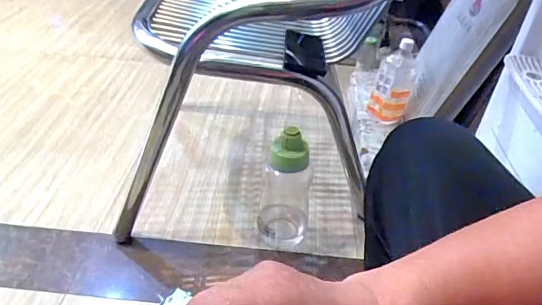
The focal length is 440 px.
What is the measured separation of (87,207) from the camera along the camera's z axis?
1018 millimetres

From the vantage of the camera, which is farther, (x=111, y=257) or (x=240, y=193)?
(x=240, y=193)

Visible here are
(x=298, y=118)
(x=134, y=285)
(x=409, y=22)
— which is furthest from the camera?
(x=409, y=22)

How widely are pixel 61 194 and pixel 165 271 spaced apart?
0.362 metres

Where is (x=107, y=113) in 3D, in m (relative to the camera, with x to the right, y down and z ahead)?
(-0.467, -0.110, 1.253)

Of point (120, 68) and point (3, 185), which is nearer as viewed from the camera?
point (3, 185)

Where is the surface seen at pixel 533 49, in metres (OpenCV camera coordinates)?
(0.376, -0.148, 0.629)

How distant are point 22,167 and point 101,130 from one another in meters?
0.211

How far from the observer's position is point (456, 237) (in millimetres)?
350

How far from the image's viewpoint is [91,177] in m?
1.088

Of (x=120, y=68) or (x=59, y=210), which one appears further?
(x=120, y=68)

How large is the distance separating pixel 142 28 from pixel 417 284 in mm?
649

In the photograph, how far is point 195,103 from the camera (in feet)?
4.493

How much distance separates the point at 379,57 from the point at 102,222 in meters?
1.263

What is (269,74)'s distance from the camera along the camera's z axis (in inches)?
29.56

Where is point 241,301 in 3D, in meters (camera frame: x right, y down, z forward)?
(-0.016, 0.079, 0.234)

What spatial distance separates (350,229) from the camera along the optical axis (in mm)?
1005

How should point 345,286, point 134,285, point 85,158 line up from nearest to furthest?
point 345,286
point 134,285
point 85,158

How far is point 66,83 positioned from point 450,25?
4.004 feet

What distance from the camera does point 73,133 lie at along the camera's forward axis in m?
1.157

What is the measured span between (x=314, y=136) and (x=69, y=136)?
0.669 meters

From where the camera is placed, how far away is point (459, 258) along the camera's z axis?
1.038ft

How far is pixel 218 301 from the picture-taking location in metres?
0.232
